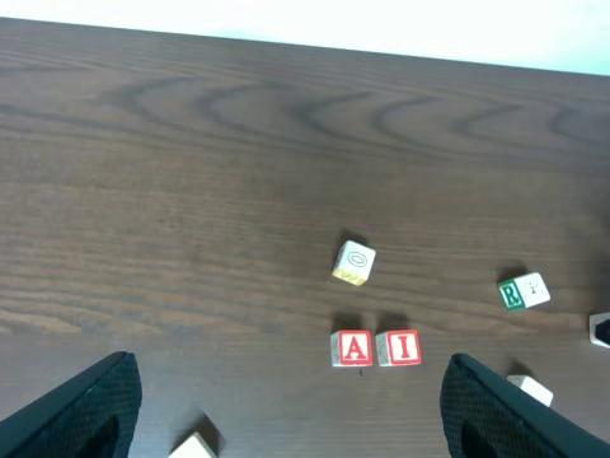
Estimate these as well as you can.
Seen from the camera, point column 432, row 421 lies at a depth of 38.7 centimetres.
Out of point column 187, row 37 and point column 54, row 252, closest to the camera is point column 54, row 252.
The estimated depth of point column 325, row 412 from the camera is 37.3 centimetres.
The photo places point column 547, row 28 at a depth of 51.8 centimetres.
Along the camera's viewing axis, point column 271, row 379 is 37.4 centimetres out.
In this image, the depth of point column 550, row 42 is roughly 53.9 centimetres.
